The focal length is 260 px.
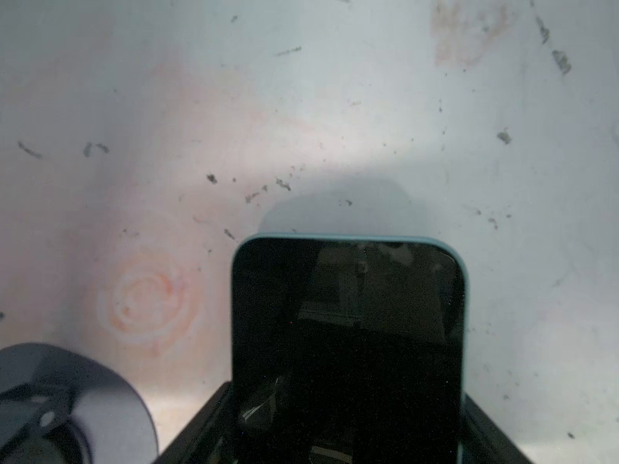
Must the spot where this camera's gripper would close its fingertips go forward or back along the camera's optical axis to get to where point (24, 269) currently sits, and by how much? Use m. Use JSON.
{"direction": "forward", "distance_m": 0.017}

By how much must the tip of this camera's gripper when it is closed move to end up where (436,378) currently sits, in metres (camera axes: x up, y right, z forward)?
(0.014, 0.029, -0.021)

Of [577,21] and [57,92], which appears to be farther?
[57,92]

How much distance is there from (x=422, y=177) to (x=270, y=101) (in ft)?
0.202

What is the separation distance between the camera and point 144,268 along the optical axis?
104 mm

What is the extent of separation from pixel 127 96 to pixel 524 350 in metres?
0.170

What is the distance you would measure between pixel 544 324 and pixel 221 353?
0.393 ft

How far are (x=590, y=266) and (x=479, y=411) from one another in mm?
67

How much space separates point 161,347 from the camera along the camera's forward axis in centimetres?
10.3

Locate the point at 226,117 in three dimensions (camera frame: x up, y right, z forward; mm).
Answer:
(39, -30, 101)

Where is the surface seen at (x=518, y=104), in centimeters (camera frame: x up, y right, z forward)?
(4.3, 7.6, 8.9)

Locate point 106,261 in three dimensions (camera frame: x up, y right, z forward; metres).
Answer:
(-0.011, -0.076, 0.106)

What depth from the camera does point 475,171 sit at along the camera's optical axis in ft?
0.298

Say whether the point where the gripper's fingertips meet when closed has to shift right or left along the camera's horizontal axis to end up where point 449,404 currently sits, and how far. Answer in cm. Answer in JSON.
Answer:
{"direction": "right", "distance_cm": 3.2}

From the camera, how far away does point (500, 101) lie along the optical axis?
0.296 feet

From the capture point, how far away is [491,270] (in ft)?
0.294

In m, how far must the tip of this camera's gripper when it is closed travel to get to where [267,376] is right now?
0.026

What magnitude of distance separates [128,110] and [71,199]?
1.49 inches

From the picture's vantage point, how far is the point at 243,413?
0.082 meters

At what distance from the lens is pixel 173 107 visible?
0.104 metres

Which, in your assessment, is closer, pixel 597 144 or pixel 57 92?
pixel 597 144

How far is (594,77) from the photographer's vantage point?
0.087 meters

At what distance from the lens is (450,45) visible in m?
0.093

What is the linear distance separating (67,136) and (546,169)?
6.97 inches
